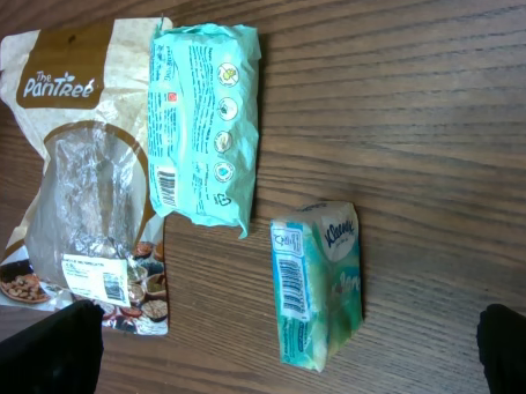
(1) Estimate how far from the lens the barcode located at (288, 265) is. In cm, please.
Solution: 17.7 cm
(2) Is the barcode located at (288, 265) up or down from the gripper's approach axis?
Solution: down
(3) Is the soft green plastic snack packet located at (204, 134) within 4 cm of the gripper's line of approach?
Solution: no
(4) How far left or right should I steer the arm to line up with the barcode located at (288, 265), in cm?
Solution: 0.6 cm left
